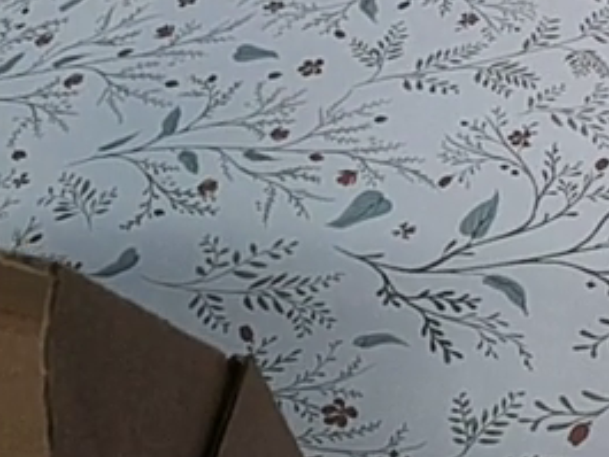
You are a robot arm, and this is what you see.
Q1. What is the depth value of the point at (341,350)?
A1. Around 350 millimeters

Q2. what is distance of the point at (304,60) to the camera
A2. Around 492 millimeters

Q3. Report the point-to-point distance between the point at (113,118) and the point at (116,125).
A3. Around 10 millimeters

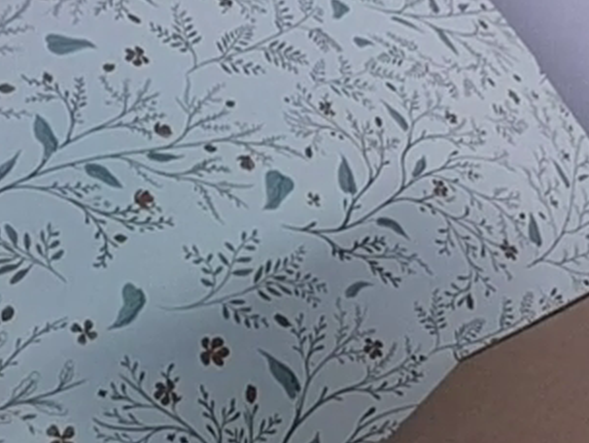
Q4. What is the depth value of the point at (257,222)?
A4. Around 394 millimeters

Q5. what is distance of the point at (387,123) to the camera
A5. Around 509 millimeters

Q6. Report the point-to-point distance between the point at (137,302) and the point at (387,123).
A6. Around 263 millimeters

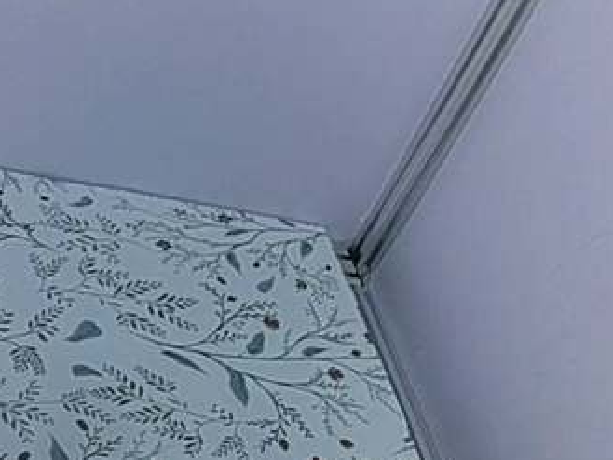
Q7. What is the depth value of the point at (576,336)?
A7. Around 475 millimeters

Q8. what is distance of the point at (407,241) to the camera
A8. Around 711 millimeters

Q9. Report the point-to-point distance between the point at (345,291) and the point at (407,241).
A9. Around 105 millimeters

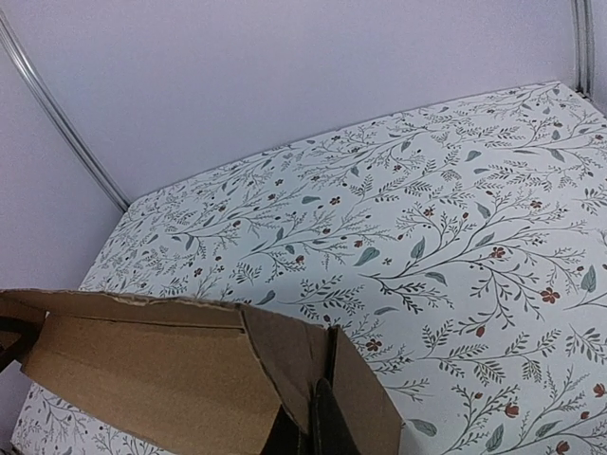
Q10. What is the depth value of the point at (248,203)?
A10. Around 566 millimeters

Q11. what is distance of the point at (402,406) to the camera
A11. Around 236 millimeters

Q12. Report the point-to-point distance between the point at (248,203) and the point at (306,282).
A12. Around 238 millimeters

